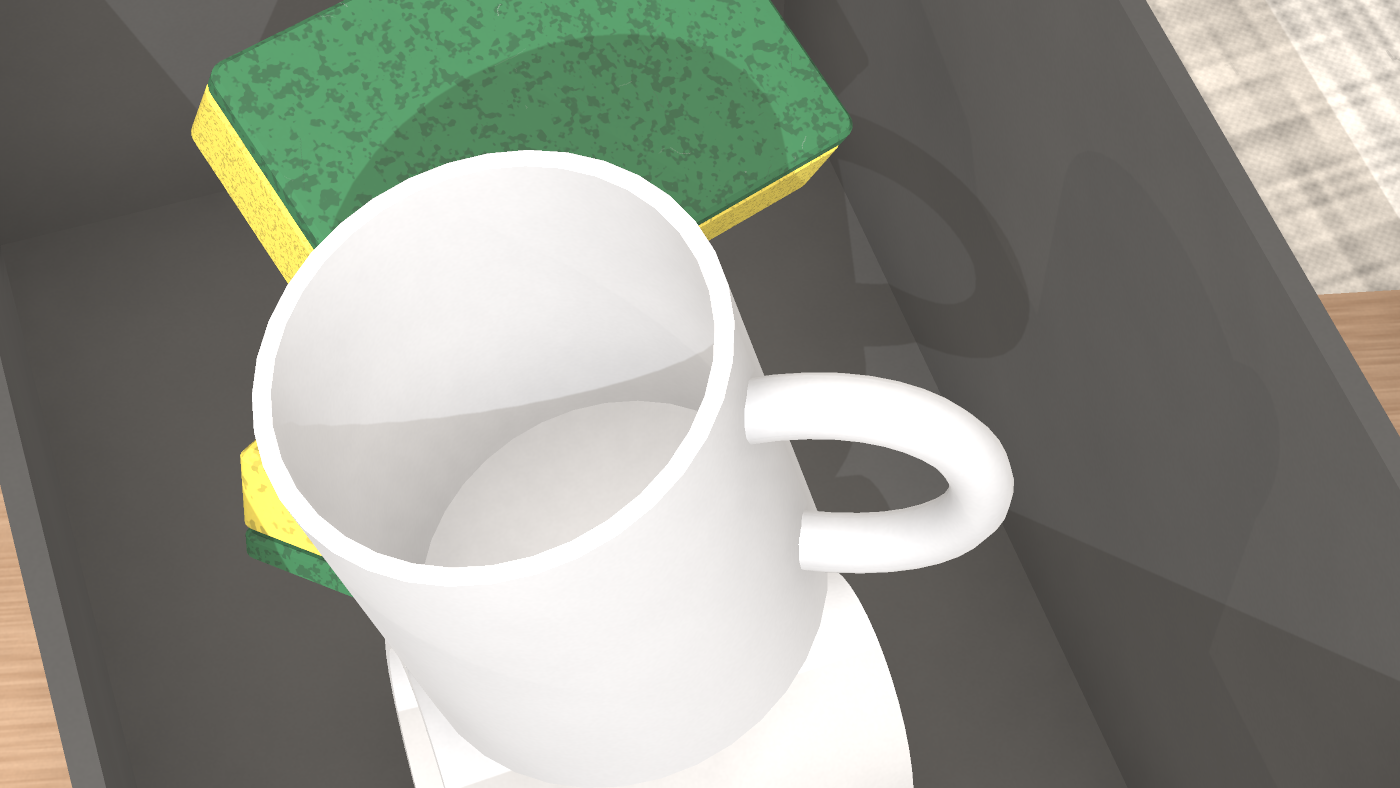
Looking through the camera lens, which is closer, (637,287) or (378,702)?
(637,287)

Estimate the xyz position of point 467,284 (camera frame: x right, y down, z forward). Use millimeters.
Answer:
(-38, -18, 457)

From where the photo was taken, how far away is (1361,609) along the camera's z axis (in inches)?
17.21

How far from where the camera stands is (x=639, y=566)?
1.332 ft

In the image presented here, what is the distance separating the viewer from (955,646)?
1.929ft

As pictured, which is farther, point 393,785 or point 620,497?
point 393,785

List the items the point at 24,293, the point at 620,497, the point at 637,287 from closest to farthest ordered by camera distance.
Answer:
the point at 637,287 < the point at 620,497 < the point at 24,293

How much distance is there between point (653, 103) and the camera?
1.735 feet

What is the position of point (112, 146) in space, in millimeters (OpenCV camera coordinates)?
(-132, -56, 629)

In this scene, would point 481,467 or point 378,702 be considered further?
point 378,702

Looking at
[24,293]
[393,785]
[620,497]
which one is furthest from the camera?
[24,293]

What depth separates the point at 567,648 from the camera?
0.42m

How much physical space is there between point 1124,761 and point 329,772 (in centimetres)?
16.2

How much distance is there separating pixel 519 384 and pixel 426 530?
0.100 feet

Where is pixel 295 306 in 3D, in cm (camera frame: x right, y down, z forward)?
(-6.2, -1.3, 42.8)

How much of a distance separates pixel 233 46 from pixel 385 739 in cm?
15.9

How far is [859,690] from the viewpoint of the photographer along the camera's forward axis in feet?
1.68

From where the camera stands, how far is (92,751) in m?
0.38

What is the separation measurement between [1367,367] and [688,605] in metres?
0.27

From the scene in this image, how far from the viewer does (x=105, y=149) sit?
0.63m

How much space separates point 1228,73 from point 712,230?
19.7cm

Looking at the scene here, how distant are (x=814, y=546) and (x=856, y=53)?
19.6 centimetres

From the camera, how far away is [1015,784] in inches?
22.43
